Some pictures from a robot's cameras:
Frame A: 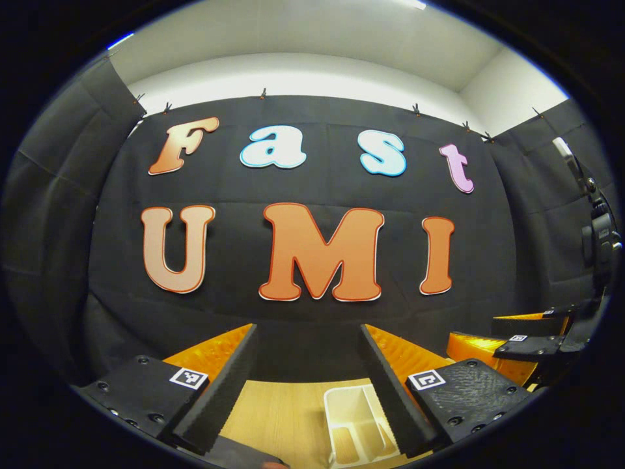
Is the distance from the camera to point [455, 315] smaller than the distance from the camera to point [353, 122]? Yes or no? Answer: yes
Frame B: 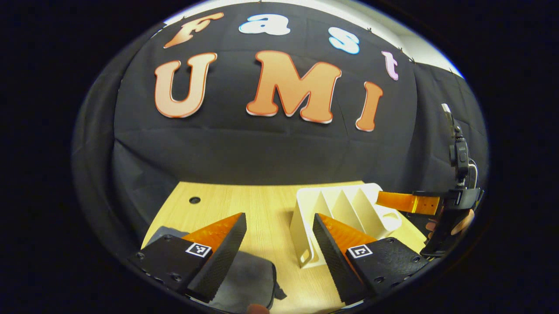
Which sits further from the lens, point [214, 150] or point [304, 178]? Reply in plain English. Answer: Point [304, 178], by depth.
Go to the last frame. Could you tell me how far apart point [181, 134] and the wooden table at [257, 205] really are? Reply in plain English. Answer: Roughly 489 mm.
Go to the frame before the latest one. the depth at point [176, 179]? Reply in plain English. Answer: Close to 643 mm.
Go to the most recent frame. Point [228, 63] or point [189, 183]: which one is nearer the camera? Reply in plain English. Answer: That would be point [228, 63].
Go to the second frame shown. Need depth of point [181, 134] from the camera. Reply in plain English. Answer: About 505 mm.
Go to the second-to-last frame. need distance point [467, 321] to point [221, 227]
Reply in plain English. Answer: Somewhere around 1030 mm.
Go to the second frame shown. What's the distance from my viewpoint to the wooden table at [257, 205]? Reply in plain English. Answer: Its depth is about 563 mm.
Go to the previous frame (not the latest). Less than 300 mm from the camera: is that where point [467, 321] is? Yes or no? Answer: no
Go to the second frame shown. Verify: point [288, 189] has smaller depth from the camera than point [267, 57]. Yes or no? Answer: no
